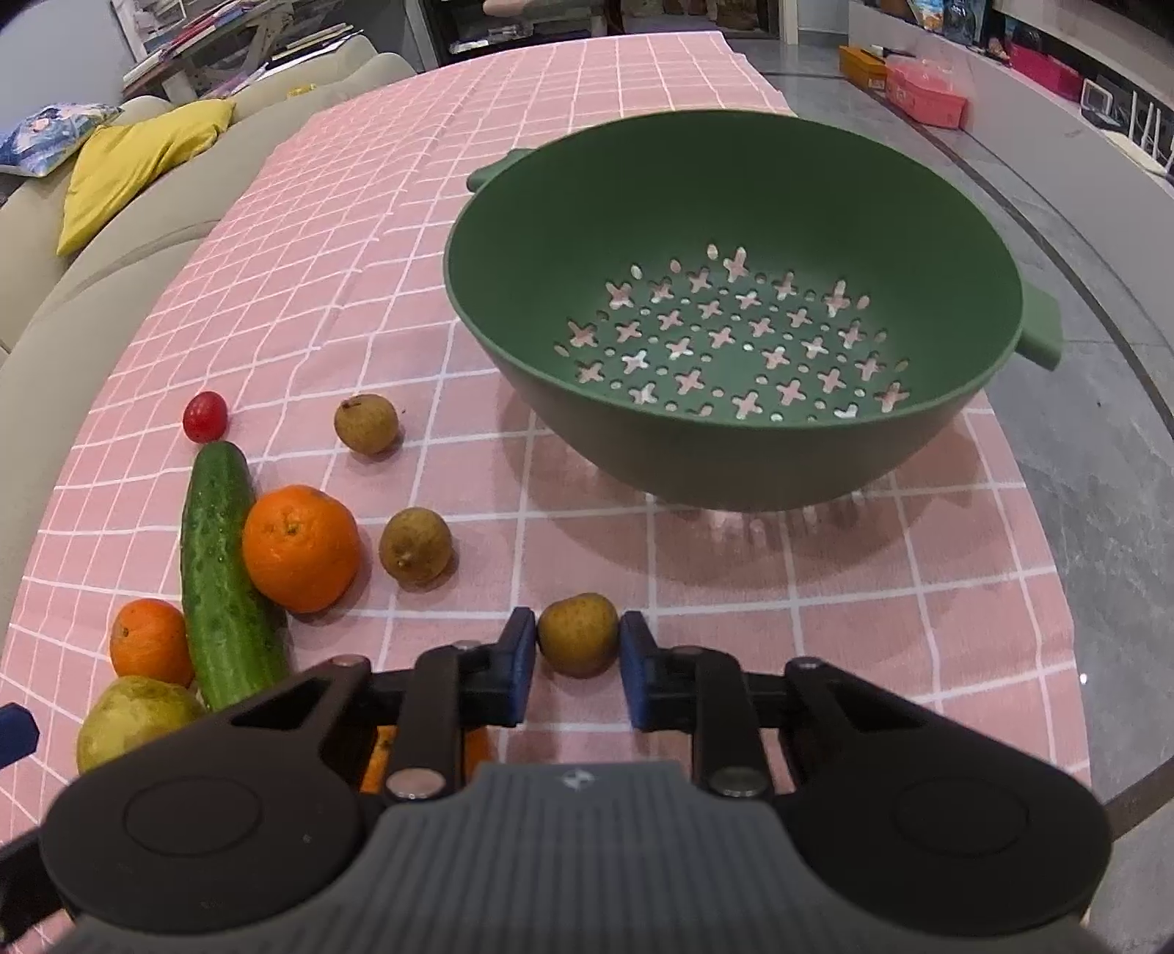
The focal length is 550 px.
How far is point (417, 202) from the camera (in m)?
0.367
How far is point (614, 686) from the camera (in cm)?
16.7
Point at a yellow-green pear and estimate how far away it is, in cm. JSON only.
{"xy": [134, 716], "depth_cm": 12.5}
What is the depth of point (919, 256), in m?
0.183
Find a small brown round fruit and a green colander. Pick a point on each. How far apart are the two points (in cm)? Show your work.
Small brown round fruit: pixel (579, 632), depth ≈ 13.8 cm
Green colander: pixel (734, 470), depth ≈ 13.2 cm
Offset in the image plane ≈ 5.6 cm
Depth offset = 13.8 − 13.2 = 0.6 cm
Straight-line distance = √(offset in the image plane² + depth offset²) = √(5.6² + 0.6²) = 5.6 cm
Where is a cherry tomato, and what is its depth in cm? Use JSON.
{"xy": [203, 417], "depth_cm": 25.3}
